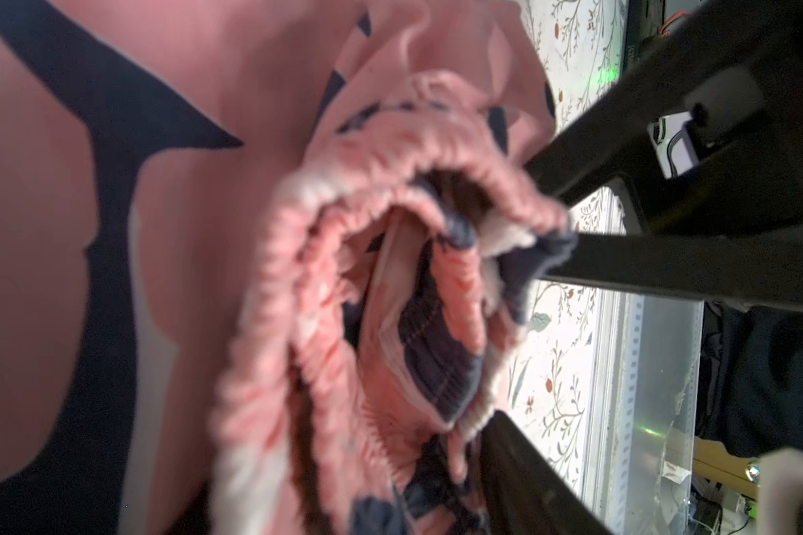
If you want to line up with the cloth @ [126, 87], is it a left or a right move?
=> left
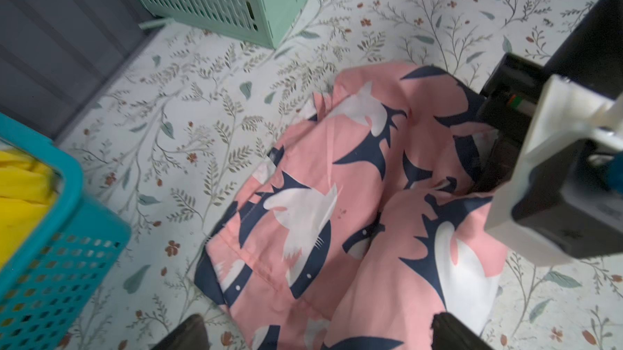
If you want to line up with the pink shark-printed fabric shorts @ [348, 247], is it a left or a right move?
=> right
